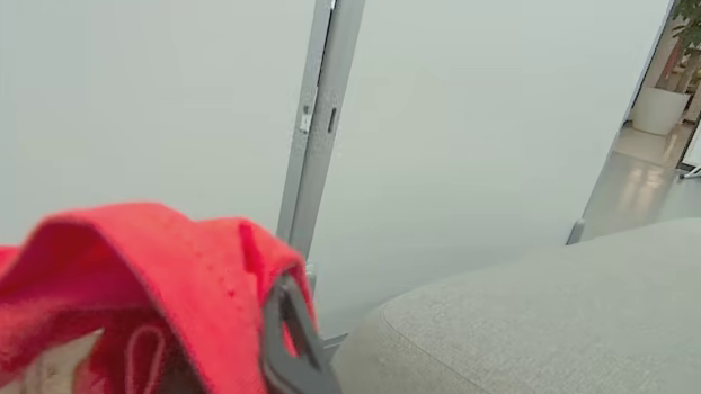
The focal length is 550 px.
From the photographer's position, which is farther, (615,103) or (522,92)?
(615,103)

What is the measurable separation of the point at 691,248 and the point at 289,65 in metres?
0.74

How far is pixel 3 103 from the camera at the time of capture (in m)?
0.49

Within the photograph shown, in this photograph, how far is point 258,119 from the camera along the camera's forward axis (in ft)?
2.38

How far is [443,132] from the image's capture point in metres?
1.02

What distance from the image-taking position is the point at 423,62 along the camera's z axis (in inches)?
35.74

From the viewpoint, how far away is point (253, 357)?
3.08 inches

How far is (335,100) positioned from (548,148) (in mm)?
658

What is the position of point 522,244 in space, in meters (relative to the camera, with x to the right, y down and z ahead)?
(0.402, 0.118, 1.415)

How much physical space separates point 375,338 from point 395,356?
35 millimetres

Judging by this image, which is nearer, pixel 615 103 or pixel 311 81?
pixel 311 81

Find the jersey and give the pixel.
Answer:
(98,265)

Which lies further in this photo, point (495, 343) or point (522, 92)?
point (522, 92)

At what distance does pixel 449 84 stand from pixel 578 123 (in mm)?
513

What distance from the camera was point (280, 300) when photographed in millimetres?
94

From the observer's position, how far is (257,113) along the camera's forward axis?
2.357ft

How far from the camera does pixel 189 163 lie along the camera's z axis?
670mm

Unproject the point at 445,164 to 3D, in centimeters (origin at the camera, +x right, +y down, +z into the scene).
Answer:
(16.7, -5.6, 106.2)
